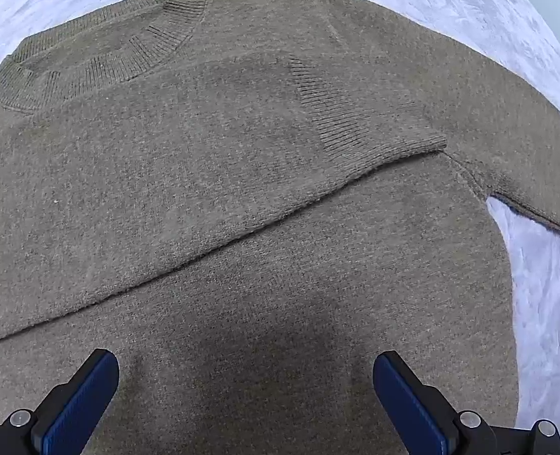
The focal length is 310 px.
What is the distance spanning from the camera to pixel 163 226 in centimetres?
14.4

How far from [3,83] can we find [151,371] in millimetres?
238

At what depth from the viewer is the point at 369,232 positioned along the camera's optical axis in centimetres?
16.0

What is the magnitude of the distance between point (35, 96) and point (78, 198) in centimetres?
10.0

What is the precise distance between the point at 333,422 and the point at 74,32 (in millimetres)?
315

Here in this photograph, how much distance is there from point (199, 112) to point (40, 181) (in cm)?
10.0

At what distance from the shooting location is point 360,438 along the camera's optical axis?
0.440 feet

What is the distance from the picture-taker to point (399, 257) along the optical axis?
15.9 centimetres

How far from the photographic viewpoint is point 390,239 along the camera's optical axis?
6.35 inches

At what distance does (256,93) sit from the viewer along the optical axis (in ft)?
0.550

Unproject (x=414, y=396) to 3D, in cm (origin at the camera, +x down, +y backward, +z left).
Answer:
(5.1, -8.2, -4.4)

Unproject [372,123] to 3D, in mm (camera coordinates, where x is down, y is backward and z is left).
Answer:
(-62, -175, -56)

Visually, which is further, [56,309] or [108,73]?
[108,73]

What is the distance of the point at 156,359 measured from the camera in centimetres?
13.0

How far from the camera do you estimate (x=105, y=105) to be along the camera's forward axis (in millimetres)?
155

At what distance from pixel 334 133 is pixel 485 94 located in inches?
6.11

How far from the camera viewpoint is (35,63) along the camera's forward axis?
0.162m

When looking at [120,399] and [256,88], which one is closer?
[120,399]

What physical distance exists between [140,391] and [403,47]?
0.282m

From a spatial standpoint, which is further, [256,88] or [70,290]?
[256,88]

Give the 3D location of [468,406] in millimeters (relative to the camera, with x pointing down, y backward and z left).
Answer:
(101, -141, -118)
